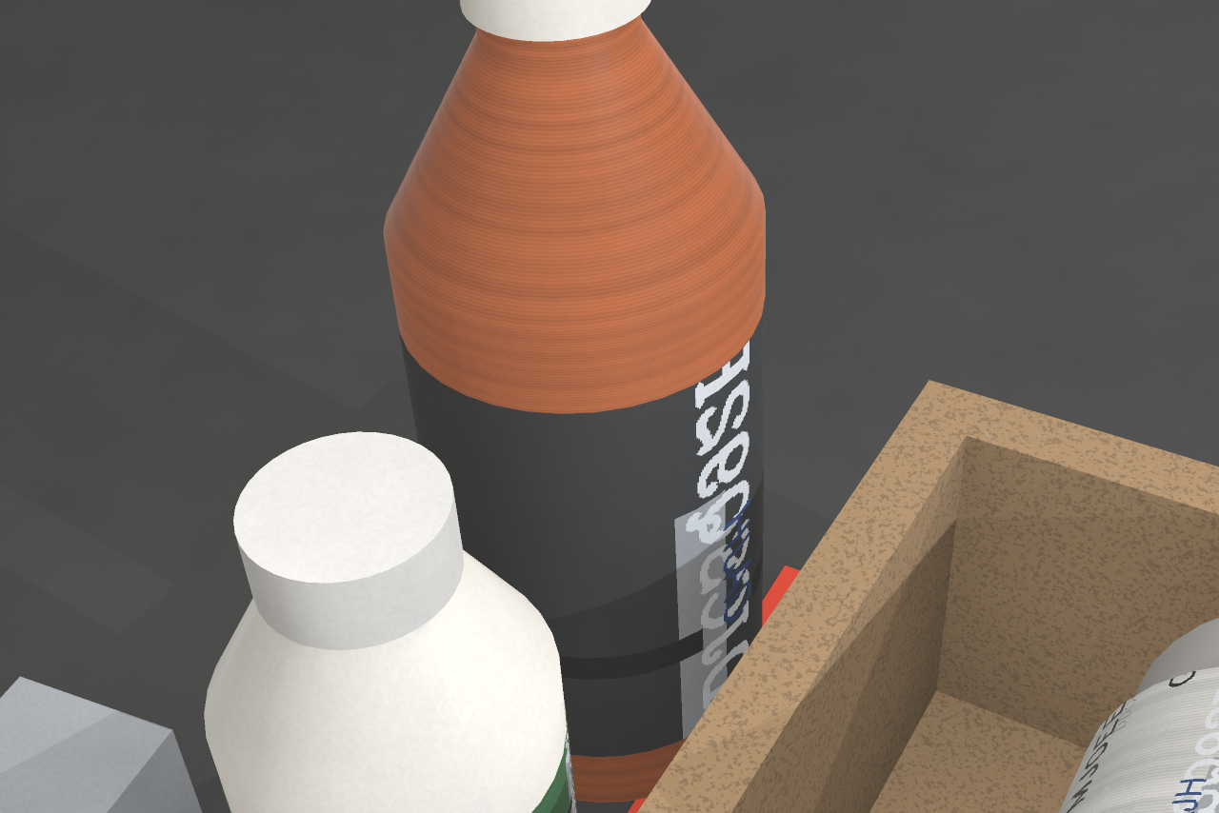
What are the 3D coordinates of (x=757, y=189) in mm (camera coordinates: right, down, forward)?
(25, -37, 274)

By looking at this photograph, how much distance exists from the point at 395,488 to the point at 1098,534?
139mm

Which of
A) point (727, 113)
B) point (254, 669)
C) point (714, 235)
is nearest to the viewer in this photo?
point (254, 669)

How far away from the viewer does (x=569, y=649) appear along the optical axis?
0.980 ft

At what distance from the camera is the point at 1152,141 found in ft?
1.685

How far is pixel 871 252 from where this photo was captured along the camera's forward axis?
474mm

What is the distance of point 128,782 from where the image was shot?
0.987 feet

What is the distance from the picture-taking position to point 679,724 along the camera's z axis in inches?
12.49

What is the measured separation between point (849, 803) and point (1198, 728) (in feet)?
0.275

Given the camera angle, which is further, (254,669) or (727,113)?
(727,113)

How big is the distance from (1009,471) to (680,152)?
9.2 centimetres

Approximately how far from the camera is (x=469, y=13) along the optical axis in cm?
24.3

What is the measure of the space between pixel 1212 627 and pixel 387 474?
13.6 cm

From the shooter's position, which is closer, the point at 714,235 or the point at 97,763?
the point at 714,235

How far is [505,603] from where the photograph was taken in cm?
23.9

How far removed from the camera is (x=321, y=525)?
0.710 ft

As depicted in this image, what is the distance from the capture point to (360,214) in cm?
50.5

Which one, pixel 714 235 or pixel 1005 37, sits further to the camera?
pixel 1005 37

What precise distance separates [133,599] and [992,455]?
20.6cm

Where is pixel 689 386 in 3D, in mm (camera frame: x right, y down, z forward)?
(13, -3, 265)

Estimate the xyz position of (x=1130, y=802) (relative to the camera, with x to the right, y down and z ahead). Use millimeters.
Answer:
(75, 57, 230)

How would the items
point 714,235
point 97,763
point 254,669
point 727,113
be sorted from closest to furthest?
1. point 254,669
2. point 714,235
3. point 97,763
4. point 727,113

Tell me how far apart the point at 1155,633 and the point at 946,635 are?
0.045 meters
